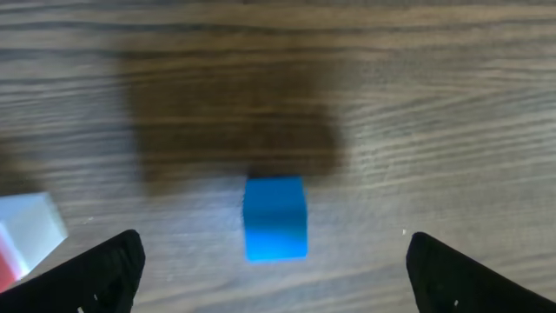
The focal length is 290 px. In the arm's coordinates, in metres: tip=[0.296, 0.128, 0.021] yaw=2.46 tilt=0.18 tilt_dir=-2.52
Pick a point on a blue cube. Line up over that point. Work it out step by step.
Blue cube: pixel (275, 216)
Going straight down, the gripper lands at: (276, 225)
Gap right in the image: about 0.000 m
Gap up in the image: about 0.004 m
Image right, in the arm's axes = (cos(yaw), sin(yaw)) = (cos(2.46), sin(2.46)) = (-0.777, 0.630)
Image up, in the arm's axes = (-sin(yaw), cos(yaw)) = (-0.630, -0.777)
Move = gap right * image right + gap up * image up = 0.000 * (-0.777, 0.630) + 0.004 * (-0.630, -0.777) = (-0.003, -0.003) m
New position = tip + move = (0.296, 0.128) + (-0.003, -0.003) = (0.293, 0.125) m
Length of the move = sqrt((-0.003)^2 + (-0.003)^2) = 0.004 m
Lined up to begin with (within 0.02 m)? 0.004 < 0.02, so yes
